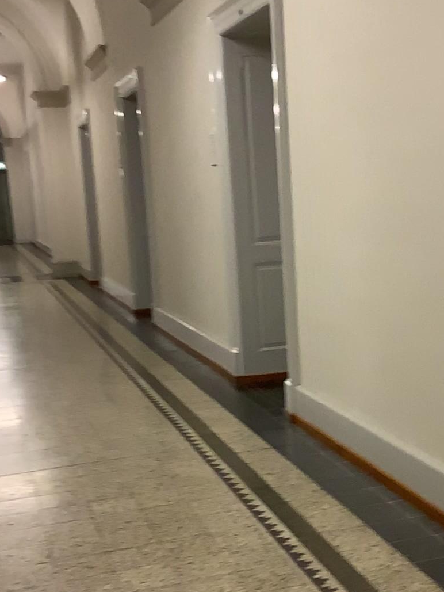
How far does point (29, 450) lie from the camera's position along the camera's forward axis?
493 cm

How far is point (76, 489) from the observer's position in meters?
4.28

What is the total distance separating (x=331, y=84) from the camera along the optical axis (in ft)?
14.3

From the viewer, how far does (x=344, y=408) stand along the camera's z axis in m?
4.50

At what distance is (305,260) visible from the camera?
488cm

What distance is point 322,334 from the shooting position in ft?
15.5

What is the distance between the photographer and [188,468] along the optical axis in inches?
178

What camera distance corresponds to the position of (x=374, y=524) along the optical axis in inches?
142
